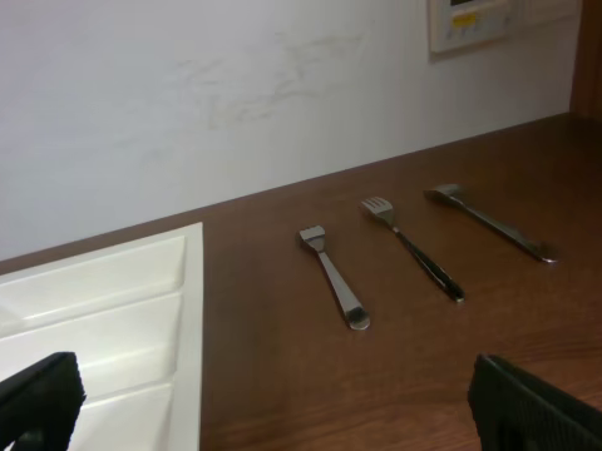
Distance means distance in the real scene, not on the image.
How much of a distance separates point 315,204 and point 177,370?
331 millimetres

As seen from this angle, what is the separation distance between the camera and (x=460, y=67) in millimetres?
623

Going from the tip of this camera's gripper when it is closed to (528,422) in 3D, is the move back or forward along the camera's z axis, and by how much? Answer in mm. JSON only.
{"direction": "back", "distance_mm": 18}

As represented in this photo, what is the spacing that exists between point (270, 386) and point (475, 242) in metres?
0.25

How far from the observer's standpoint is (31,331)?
0.34 metres

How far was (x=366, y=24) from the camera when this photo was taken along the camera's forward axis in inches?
22.30

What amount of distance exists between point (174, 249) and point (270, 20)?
0.33 metres

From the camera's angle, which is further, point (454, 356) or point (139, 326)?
point (139, 326)

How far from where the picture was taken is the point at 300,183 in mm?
630

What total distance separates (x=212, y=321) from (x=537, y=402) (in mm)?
340

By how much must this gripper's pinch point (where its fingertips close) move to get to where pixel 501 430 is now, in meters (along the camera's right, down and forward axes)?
(0.048, 0.007, -0.009)

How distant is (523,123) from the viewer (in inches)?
26.91

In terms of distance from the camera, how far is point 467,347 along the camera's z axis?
1.018 feet

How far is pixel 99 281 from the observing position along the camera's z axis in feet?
1.45

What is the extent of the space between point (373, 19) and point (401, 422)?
50.9 centimetres

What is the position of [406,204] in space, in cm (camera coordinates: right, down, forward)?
(13.0, -2.6, 51.4)

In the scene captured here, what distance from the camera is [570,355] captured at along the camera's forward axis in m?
0.29

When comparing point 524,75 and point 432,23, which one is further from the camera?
point 524,75

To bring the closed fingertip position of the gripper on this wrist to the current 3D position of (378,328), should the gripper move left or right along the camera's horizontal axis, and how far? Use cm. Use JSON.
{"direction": "right", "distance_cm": 7.0}

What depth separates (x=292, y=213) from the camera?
55.0 cm

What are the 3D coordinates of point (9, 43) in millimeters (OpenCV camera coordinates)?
(-366, -229, 479)

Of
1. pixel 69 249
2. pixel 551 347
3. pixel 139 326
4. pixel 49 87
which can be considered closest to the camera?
pixel 551 347

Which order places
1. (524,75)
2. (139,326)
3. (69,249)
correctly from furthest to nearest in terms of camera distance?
(524,75)
(69,249)
(139,326)

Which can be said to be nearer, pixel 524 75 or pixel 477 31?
pixel 477 31

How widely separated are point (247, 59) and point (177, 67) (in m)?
0.10

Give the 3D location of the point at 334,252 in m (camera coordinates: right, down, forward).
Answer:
(0.035, 0.029, 0.449)

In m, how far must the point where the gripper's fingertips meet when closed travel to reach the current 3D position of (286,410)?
0.22
